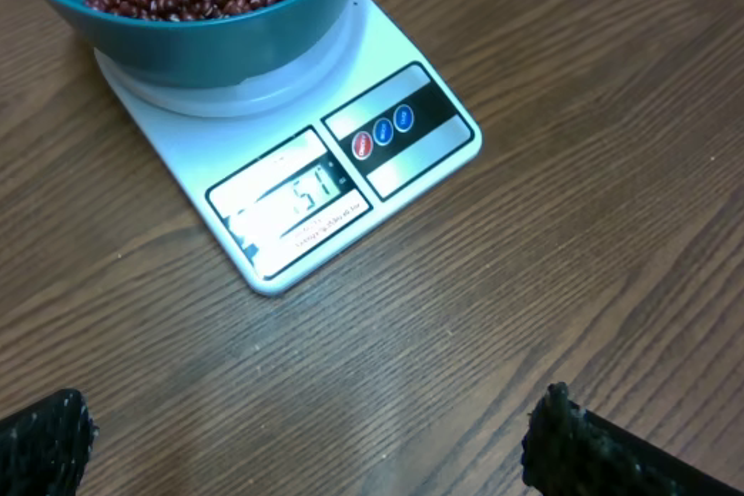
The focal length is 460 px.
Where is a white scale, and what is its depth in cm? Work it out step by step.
Position in the image: (302, 151)
Opposite edges: (179, 180), (397, 27)
Apparent size = √((397 - 179)² + (180 - 27)²) = 266 px
Actual size ≈ 15.1 cm
Distance = focal length · actual size / apparent size = 460 · 15.1 / 266 = 26.1 cm
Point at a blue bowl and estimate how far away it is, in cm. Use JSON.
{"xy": [204, 53], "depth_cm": 18.3}
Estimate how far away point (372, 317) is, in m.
0.24
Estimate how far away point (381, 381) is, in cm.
23.0
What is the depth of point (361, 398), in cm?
22.7
